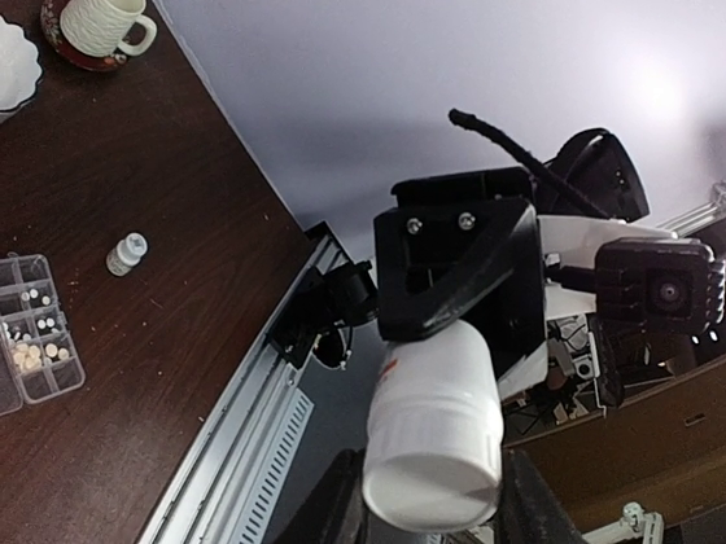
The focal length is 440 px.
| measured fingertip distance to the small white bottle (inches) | 16.0 |
